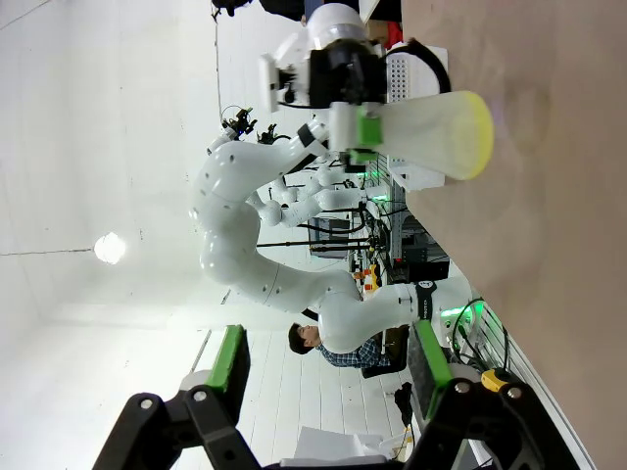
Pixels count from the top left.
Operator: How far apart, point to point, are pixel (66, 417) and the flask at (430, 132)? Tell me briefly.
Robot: Measured in 3D, the distance from pixel (66, 417) to the flask at (430, 132) is 3.56 m.
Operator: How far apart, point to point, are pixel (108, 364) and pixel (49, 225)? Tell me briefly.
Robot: Measured in 3D, the distance from pixel (108, 364) to pixel (49, 225) is 2.30 m.
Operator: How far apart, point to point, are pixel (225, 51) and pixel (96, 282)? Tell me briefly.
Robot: Measured in 3D, the distance from pixel (225, 51) to pixel (96, 282) is 3.89 m.
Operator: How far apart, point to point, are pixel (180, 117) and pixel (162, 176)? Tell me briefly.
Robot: Measured in 3D, the distance from pixel (180, 117) to pixel (162, 176) is 0.87 m.
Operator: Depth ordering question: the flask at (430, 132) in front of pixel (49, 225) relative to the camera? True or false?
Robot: True.
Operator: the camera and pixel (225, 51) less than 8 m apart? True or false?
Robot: True.
